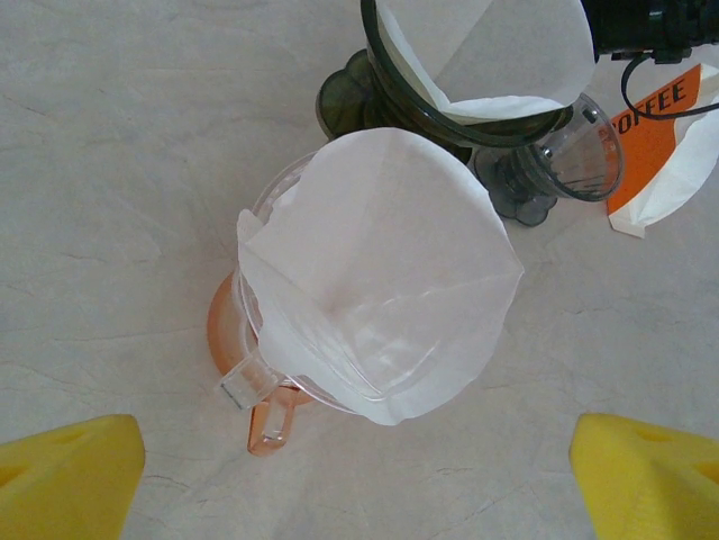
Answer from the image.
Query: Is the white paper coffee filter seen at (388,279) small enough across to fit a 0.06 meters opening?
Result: No.
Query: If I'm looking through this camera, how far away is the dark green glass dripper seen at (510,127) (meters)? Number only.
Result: 0.19
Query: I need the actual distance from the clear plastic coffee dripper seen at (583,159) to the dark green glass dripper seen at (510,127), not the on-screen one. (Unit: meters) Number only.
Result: 0.26
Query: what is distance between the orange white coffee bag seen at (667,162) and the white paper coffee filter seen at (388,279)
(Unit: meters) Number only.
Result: 0.37
